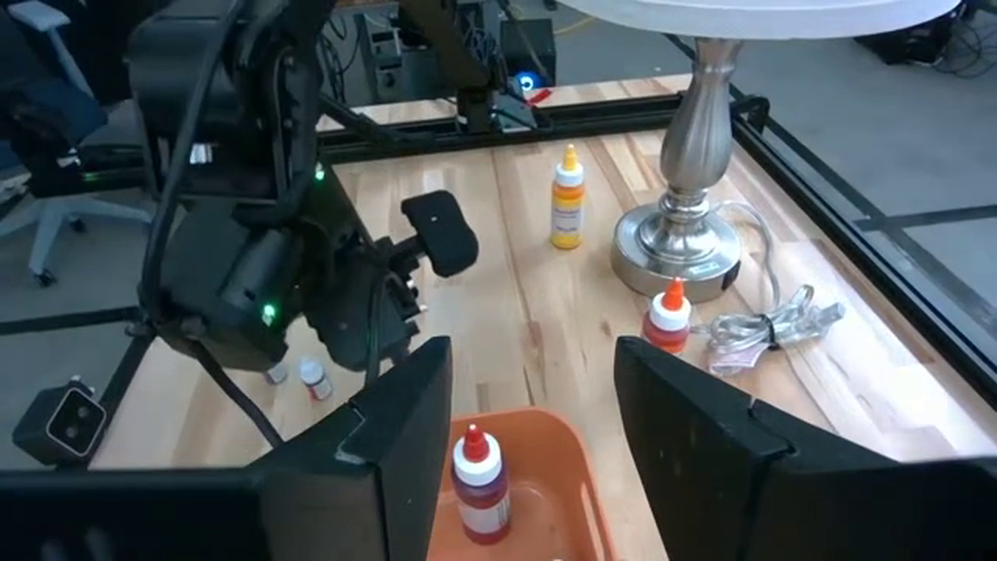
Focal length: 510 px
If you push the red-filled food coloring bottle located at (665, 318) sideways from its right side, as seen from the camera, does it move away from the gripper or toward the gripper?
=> toward the gripper
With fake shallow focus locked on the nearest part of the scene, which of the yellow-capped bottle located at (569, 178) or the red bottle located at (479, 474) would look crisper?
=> the red bottle
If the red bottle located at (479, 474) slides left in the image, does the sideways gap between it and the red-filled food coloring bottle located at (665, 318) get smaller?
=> no
